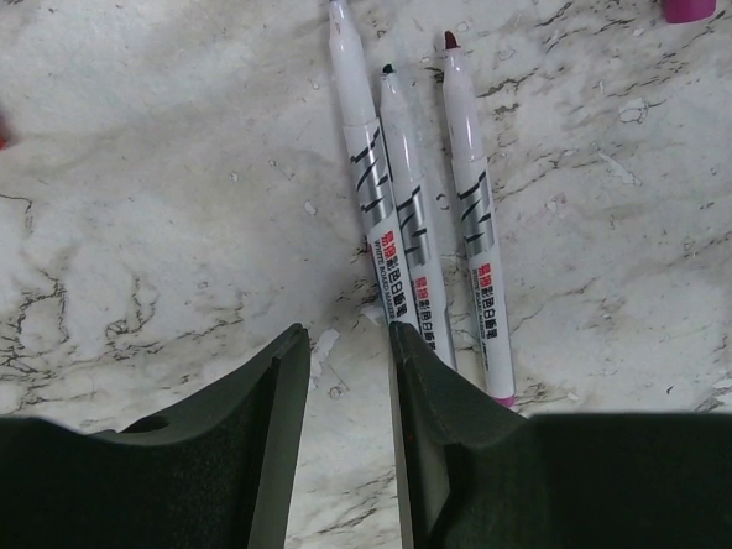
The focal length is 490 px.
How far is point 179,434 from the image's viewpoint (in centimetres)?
6.7

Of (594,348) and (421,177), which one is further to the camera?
(594,348)

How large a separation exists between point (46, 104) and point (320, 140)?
71 mm

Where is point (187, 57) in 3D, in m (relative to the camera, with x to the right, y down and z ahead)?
(-0.045, -0.055, 0.123)

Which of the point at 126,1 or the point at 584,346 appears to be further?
the point at 584,346

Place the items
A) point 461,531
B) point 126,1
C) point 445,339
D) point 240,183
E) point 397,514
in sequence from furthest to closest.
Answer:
point 397,514 > point 445,339 > point 240,183 > point 126,1 > point 461,531

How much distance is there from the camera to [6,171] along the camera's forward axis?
133 mm

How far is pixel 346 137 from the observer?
0.13 m

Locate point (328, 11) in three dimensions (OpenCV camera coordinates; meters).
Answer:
(-0.009, -0.066, 0.120)

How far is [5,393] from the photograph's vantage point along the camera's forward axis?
0.17 metres

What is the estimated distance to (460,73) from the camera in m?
0.13

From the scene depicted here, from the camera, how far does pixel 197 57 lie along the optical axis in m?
0.12

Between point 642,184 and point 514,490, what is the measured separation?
0.470 feet

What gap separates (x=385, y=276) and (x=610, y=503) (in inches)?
4.71

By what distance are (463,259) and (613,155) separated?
55 mm

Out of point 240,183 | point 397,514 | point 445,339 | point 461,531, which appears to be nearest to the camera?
point 461,531

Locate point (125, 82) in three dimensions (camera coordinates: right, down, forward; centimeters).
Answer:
(-6.2, -5.0, 12.4)

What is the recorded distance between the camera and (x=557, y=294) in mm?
170

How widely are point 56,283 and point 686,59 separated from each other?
0.20m

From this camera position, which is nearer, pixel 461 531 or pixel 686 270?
pixel 461 531

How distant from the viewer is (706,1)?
4.63 inches

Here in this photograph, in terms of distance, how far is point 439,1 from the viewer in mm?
121

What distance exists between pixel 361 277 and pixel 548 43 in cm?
8.6
